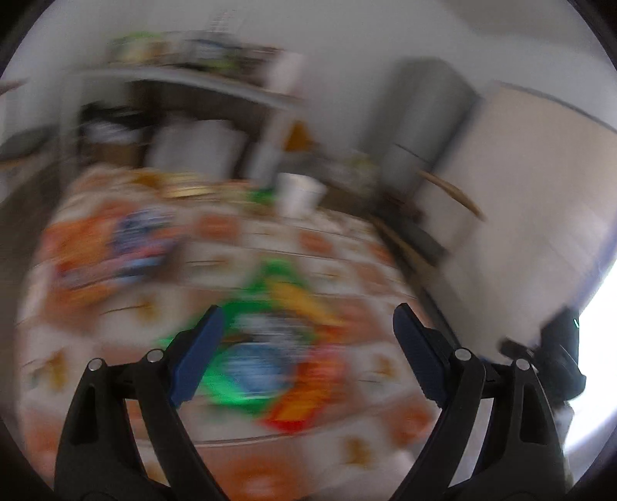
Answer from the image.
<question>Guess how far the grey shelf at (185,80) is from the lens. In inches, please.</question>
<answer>25.8</answer>
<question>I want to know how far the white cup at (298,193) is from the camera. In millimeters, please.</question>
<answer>506</answer>
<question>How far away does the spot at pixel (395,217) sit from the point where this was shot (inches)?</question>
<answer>46.9</answer>
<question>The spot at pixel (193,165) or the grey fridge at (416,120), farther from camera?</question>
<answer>grey fridge at (416,120)</answer>
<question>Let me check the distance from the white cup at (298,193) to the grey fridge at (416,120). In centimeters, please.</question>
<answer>159.9</answer>
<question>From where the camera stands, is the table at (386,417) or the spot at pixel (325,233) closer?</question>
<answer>table at (386,417)</answer>
